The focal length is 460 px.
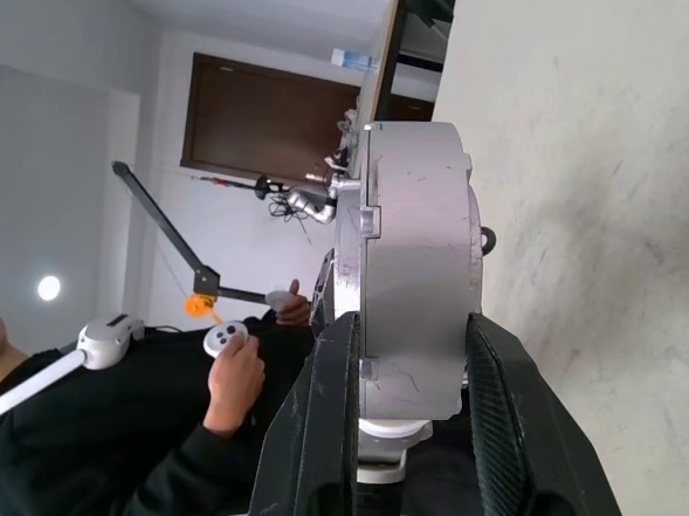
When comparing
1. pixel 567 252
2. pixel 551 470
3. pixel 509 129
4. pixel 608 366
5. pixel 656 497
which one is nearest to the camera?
pixel 551 470

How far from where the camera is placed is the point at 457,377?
0.102 m

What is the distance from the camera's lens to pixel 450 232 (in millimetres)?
97

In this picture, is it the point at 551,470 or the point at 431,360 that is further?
the point at 431,360

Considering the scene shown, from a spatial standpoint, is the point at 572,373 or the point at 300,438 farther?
the point at 572,373

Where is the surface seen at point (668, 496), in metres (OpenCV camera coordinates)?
(0.121, 0.090, 0.175)

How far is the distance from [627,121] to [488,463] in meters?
0.212

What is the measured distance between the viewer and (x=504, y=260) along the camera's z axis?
0.331 m

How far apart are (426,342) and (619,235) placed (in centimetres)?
16.6

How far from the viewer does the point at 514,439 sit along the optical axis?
7.0 centimetres

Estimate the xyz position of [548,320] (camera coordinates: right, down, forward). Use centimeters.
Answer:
(11.6, 3.5, 26.4)

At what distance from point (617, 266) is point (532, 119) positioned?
0.152 m

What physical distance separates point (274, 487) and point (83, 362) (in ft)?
2.443

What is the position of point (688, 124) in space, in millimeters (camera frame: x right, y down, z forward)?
(142, -55, 189)

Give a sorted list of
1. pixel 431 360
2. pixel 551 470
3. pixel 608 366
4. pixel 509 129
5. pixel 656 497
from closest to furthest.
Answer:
1. pixel 551 470
2. pixel 431 360
3. pixel 656 497
4. pixel 608 366
5. pixel 509 129

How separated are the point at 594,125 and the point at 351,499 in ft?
0.834

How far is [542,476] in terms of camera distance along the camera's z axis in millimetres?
64

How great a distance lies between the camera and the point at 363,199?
0.101m

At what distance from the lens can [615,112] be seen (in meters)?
0.235

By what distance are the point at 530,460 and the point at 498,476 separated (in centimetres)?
1.0

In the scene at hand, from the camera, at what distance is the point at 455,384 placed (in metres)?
0.104

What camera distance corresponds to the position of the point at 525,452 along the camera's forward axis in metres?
0.067

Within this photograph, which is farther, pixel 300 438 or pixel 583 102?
pixel 583 102
